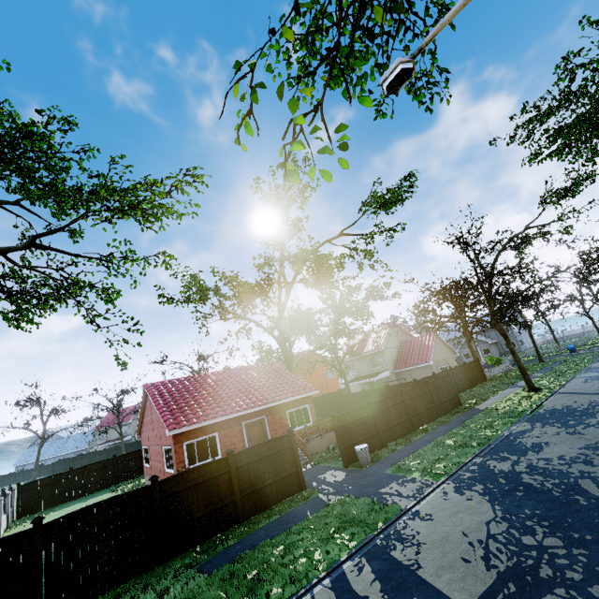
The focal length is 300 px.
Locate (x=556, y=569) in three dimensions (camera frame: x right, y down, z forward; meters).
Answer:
(4.87, 5.12, 5.68)

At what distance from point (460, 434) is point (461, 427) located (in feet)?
4.91

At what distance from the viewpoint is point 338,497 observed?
37.6ft

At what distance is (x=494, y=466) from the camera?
1091 centimetres

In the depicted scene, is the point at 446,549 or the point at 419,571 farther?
the point at 446,549

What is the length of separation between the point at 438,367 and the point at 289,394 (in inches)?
854

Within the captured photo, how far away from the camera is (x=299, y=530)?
954cm

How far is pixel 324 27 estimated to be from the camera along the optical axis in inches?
263

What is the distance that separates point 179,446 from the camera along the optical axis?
54.2ft

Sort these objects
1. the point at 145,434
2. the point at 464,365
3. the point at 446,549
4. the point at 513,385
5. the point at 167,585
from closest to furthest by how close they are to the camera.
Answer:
1. the point at 446,549
2. the point at 167,585
3. the point at 145,434
4. the point at 513,385
5. the point at 464,365

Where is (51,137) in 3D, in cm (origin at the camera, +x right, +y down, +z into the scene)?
(-1554, -1016, 1873)

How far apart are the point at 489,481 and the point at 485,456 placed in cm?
265

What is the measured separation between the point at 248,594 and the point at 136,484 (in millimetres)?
22639

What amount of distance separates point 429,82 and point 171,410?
19347mm

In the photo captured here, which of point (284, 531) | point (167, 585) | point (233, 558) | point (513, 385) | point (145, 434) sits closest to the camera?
point (167, 585)

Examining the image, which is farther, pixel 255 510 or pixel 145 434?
pixel 145 434

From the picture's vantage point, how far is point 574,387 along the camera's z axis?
19781 mm

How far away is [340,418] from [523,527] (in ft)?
29.8

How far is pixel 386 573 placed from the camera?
680cm

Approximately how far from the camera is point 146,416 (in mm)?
22031

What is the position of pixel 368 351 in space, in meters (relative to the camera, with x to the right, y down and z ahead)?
(9.03, 6.82, 39.31)

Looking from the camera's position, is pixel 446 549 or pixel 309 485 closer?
pixel 446 549

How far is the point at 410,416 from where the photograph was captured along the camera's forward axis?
18547 millimetres
